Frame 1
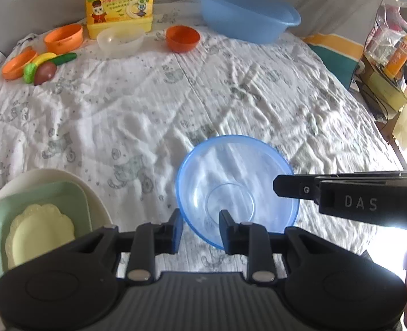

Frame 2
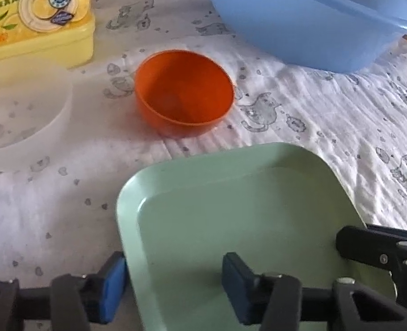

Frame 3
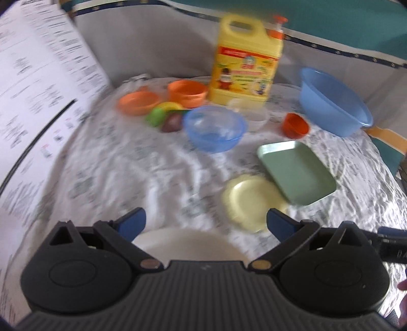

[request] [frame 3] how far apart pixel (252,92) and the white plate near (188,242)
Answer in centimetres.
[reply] 37.3 cm
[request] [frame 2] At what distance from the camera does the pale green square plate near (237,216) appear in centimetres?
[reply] 19.5 cm
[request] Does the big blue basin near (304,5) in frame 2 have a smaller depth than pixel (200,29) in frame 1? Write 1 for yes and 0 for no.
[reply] 1
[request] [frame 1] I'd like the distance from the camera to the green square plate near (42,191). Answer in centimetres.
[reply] 18.2 cm
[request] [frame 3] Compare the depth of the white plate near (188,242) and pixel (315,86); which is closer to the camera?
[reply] The white plate near (188,242)
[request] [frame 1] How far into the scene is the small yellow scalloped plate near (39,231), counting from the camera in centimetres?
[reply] 16.4 cm
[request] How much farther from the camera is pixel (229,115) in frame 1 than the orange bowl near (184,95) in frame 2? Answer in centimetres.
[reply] 5.6 cm
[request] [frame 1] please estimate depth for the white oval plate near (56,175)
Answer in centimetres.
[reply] 19.0 cm
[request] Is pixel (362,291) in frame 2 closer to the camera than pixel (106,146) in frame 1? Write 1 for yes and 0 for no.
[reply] 1
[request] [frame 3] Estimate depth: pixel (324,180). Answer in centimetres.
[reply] 31.6 cm
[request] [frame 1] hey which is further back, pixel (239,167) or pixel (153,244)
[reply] Pixel (239,167)
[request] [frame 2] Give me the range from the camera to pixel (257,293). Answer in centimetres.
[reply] 10.5 cm
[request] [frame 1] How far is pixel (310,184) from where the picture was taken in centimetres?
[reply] 14.8 cm
